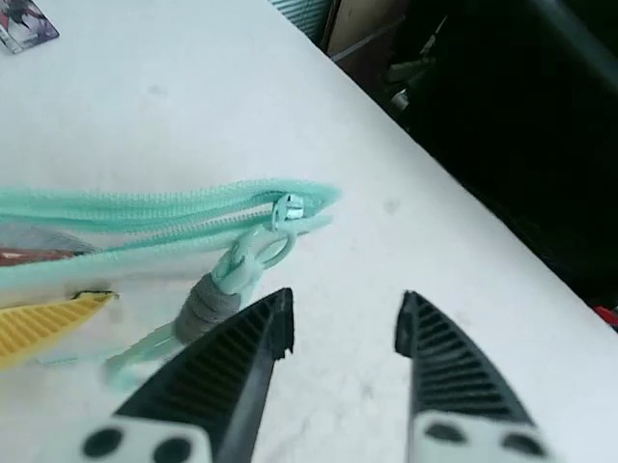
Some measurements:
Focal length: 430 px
Check whether the distance from the camera to the spot at pixel column 155, row 195 exceeds 32 in. Answer yes or no.

No

Looking at this photo, is the spot at pixel column 90, row 283 or the card @ column 24, row 24 farther from where the picture was taken?

The card @ column 24, row 24, I'd say.

Is the camera more than 30 in away from the spot at pixel column 102, row 367? Answer yes or no.

No

